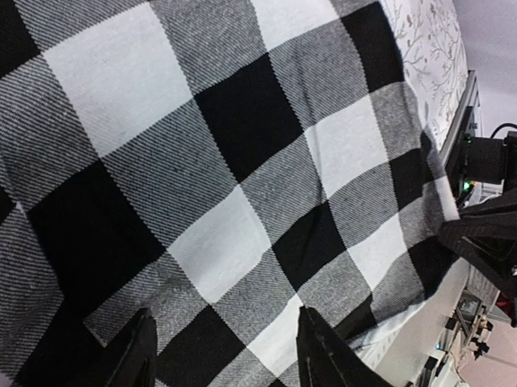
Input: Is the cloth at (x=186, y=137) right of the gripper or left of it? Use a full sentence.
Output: Aligning the TCP with the cloth at (x=186, y=137) requires a shift to the left.
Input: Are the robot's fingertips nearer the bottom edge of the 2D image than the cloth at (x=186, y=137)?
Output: Yes.
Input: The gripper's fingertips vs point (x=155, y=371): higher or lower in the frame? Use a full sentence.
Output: The gripper's fingertips are higher in the frame.
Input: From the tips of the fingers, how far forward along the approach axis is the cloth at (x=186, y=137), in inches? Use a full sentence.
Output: Depth-wise, along the approach, the cloth at (x=186, y=137) lies in front of the fingers by 1.5 in.
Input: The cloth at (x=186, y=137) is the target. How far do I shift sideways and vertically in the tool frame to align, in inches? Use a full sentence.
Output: The in-plane displacement from the gripper axis to the cloth at (x=186, y=137) amounts to 0.6 in to the left and 2.0 in up.
